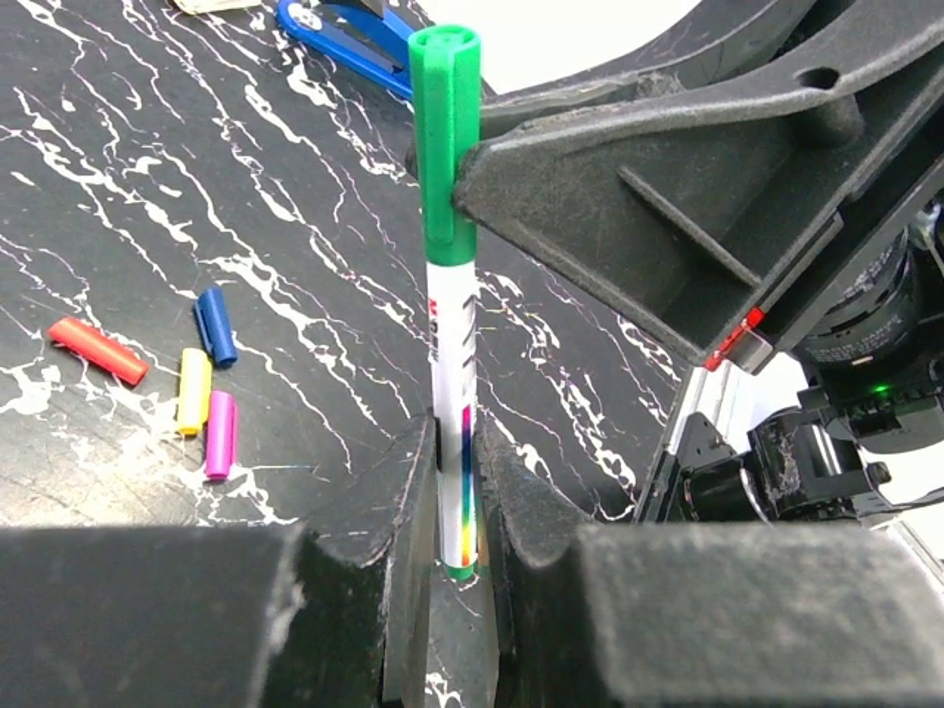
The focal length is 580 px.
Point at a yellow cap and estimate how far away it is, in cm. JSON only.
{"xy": [193, 390], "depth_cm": 28.0}
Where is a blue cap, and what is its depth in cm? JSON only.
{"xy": [216, 326], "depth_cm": 30.1}
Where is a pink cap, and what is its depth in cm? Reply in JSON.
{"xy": [219, 434], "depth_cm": 27.7}
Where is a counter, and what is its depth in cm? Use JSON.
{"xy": [149, 177], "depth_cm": 32.6}
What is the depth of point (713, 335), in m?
0.140
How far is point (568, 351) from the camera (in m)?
0.489
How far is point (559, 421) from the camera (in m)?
0.443
